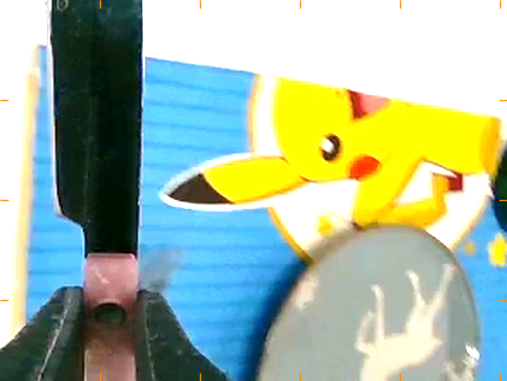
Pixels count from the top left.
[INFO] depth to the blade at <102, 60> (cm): 11.5
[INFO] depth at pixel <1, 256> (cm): 31.9
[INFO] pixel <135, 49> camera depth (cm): 11.5
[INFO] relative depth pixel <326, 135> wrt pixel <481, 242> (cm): -11.0
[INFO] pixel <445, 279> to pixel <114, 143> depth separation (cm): 38.9
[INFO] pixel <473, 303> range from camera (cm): 52.5
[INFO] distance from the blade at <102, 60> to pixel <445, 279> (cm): 43.5
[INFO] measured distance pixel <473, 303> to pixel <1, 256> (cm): 35.4
